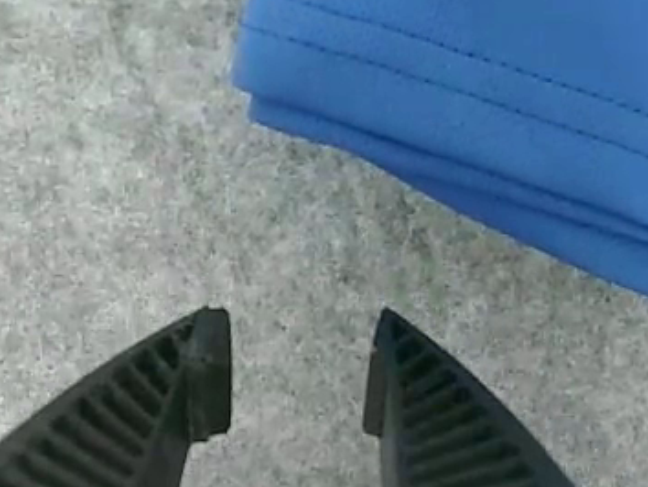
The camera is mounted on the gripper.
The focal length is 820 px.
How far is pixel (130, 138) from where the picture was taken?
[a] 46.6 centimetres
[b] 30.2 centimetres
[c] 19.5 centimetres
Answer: c
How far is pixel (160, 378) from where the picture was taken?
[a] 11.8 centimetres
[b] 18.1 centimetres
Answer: a
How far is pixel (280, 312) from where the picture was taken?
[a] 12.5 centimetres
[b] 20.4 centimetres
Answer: b
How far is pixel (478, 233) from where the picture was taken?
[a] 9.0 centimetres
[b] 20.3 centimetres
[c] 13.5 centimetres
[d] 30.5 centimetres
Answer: b
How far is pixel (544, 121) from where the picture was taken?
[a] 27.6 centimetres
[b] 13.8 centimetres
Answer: b
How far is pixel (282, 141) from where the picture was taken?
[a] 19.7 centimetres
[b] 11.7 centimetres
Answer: a
